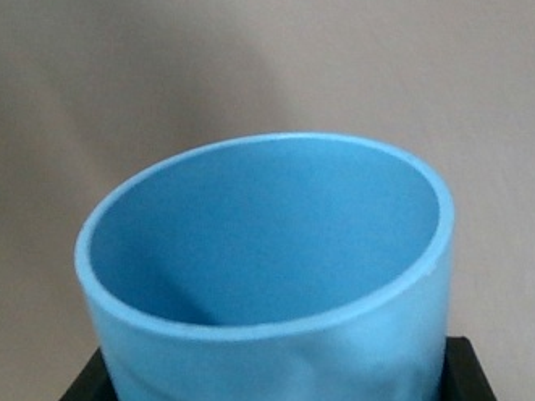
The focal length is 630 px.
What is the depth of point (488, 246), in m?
0.328
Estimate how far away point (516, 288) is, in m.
0.328
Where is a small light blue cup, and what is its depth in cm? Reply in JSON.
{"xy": [265, 274], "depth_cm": 17.2}
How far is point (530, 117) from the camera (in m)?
0.324
